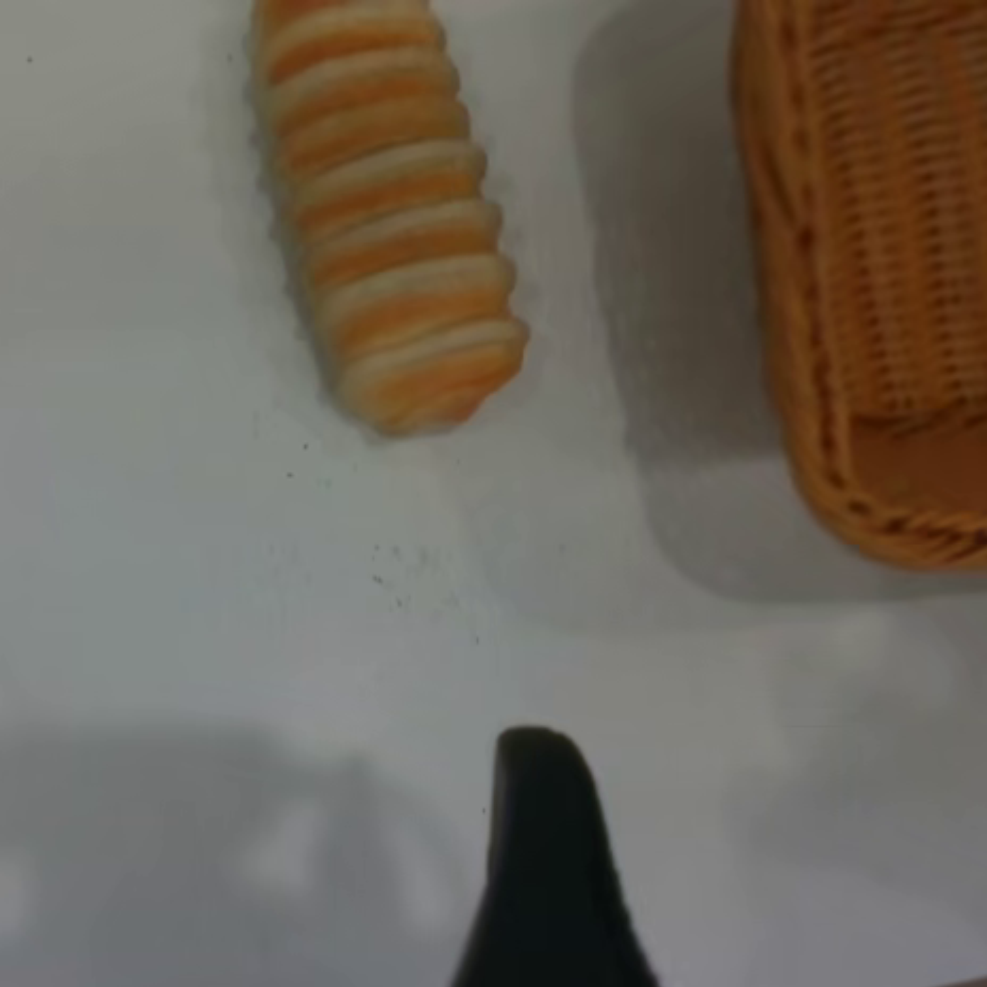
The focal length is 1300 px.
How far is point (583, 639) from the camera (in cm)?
40.4
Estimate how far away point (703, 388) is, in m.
0.424
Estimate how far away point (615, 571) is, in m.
0.409
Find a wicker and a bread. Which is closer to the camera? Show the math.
Wicker: pixel (864, 96), depth ≈ 42.6 cm
Bread: pixel (379, 164), depth ≈ 38.1 cm
Depths: 38.1 < 42.6
Closer to the camera: bread
